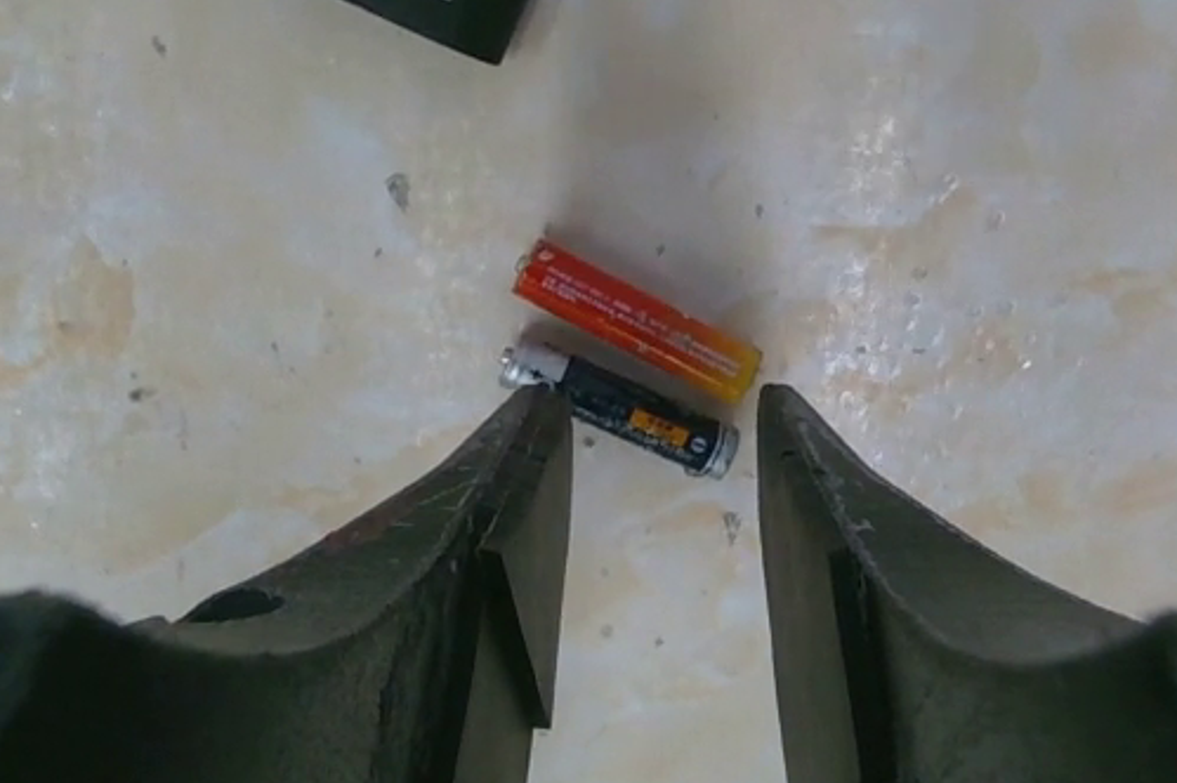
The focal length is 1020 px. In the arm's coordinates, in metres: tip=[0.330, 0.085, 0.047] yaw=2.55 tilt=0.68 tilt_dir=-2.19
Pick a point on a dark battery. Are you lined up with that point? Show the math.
Dark battery: pixel (619, 404)
Going straight down, the gripper lands at: (657, 360)
Offset right in the picture ≈ -0.007 m
Offset up in the picture ≈ -0.008 m
Picture right, in the arm's axes = (cos(yaw), sin(yaw)) = (cos(2.55), sin(2.55)) = (-0.830, 0.558)
Picture up, in the arm's axes = (-sin(yaw), cos(yaw)) = (-0.558, -0.830)
Move = offset right × picture right + offset up × picture up = -0.007 × (-0.830, 0.558) + (-0.008) × (-0.558, -0.830) = (0.010, 0.003) m
New position = tip + move = (0.330, 0.085) + (0.010, 0.003) = (0.340, 0.088) m
Distance to move = √(0.010² + 0.003²) = 0.010 m
Lined up (within 0.02 m)? 0.010 < 0.02, so yes
